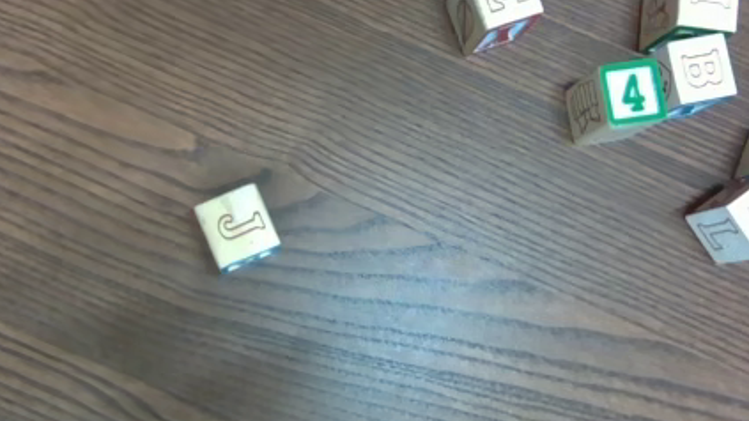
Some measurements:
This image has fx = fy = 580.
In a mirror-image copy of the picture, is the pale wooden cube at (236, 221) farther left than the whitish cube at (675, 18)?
No
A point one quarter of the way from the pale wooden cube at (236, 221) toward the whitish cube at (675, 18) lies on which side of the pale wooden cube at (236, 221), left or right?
Right
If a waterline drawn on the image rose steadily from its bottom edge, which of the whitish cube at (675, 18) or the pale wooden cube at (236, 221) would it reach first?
The pale wooden cube
